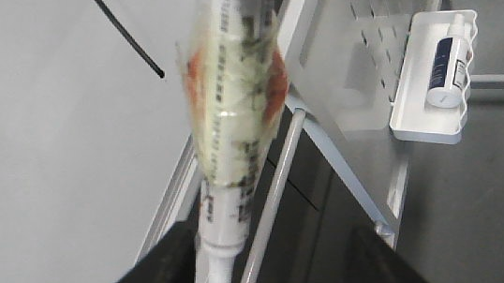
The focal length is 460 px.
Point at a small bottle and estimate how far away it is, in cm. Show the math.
Location: (452, 57)
Edge pixels: (435, 57), (465, 63)
Size in pixels = sqrt((465 - 435)**2 + (63 - 57)**2) = 31 px
Physical size ~ 3.7 cm
Depth = focal length * physical size / size in pixels = 460 * 3.7 / 31 = 54.9 cm
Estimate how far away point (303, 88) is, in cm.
35.4
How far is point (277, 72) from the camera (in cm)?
11.9
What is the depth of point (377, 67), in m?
0.539
